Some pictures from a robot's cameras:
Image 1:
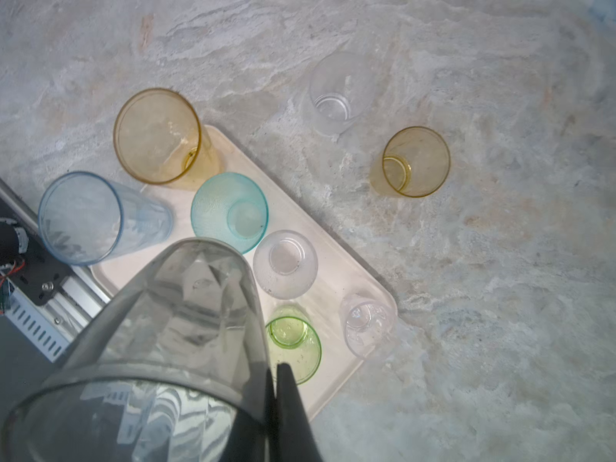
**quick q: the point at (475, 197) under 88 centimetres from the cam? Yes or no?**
yes

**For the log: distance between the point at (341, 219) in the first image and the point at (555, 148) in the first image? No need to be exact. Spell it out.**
thirty-one centimetres

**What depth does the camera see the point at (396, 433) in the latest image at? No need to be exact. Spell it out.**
thirty-nine centimetres

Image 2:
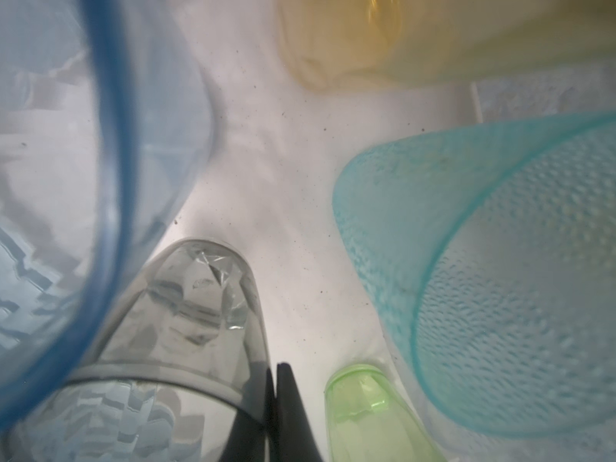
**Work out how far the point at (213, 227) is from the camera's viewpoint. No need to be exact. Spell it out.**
sixteen centimetres

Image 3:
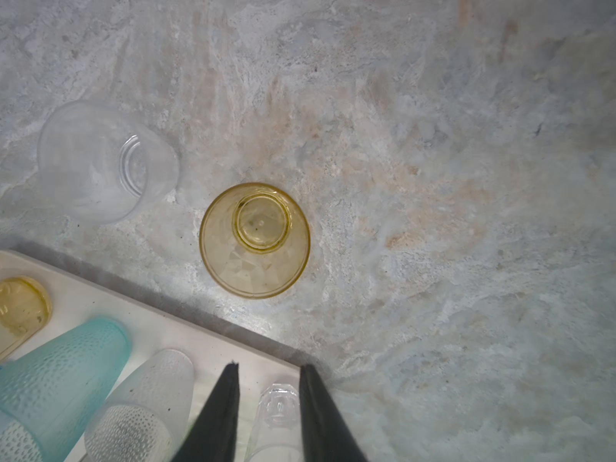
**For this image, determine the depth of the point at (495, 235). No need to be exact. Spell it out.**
twenty-seven centimetres

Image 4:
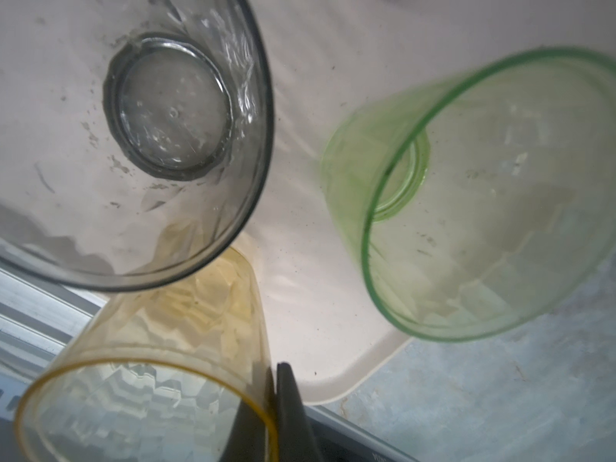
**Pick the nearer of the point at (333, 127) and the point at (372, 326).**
the point at (333, 127)

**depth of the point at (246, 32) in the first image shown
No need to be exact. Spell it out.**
thirty-eight centimetres

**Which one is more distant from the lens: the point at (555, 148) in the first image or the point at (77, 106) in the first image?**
the point at (555, 148) in the first image

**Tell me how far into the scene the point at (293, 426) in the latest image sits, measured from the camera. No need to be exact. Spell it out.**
seven centimetres

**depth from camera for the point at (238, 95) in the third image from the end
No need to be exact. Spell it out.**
fourteen centimetres

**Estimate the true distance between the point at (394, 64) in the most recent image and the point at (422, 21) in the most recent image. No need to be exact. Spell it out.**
two centimetres

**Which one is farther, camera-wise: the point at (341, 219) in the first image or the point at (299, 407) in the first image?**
the point at (341, 219) in the first image

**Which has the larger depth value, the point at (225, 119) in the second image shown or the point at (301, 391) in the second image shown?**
the point at (301, 391) in the second image shown

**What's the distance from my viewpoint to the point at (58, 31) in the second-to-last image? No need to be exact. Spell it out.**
twenty centimetres

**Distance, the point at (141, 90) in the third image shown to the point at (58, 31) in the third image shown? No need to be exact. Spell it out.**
nine centimetres

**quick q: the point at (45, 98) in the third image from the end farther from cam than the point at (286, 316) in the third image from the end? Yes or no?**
no

